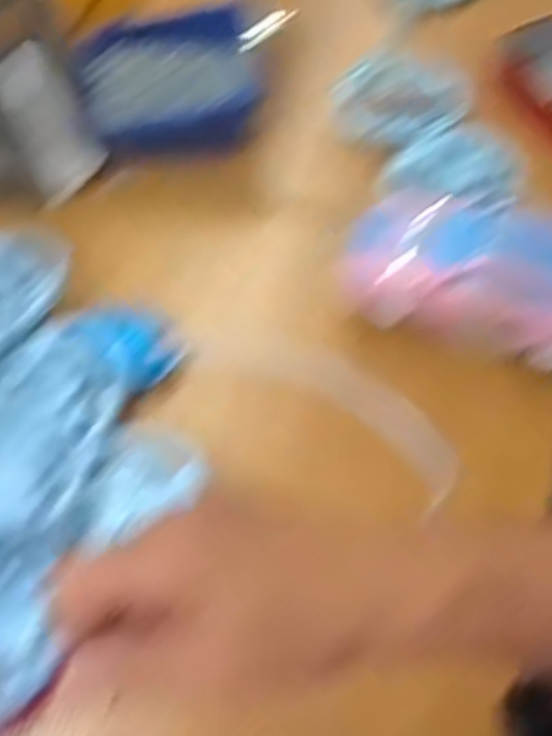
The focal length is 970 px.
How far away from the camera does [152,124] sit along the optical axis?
2.385 feet

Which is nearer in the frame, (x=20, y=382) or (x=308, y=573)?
(x=308, y=573)

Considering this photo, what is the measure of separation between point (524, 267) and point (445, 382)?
95mm

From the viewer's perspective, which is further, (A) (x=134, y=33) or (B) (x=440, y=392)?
(A) (x=134, y=33)

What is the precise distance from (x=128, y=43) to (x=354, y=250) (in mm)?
234

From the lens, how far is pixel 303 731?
1.791ft

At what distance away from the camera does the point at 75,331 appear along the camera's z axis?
64.8 cm

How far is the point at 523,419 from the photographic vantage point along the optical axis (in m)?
0.64

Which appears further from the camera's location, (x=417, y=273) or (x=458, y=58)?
(x=458, y=58)

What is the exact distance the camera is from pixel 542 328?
61.6 cm

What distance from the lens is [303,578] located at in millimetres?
326

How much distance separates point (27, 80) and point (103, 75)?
0.196 ft

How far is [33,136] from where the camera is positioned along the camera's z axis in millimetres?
700

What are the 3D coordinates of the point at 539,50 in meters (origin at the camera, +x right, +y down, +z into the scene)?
(0.209, -0.252, 0.752)

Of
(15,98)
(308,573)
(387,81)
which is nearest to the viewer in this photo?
(308,573)

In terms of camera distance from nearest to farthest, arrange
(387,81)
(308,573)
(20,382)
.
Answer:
(308,573)
(20,382)
(387,81)

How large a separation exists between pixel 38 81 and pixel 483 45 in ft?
1.20

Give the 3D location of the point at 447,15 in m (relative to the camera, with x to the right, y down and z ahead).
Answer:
(0.145, -0.299, 0.806)

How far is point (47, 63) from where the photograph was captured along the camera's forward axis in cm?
68.4

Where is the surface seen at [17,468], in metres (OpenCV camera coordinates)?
(-0.151, 0.058, 0.579)

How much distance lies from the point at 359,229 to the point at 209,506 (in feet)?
1.26

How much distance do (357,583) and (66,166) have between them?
480mm

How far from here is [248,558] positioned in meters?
0.33
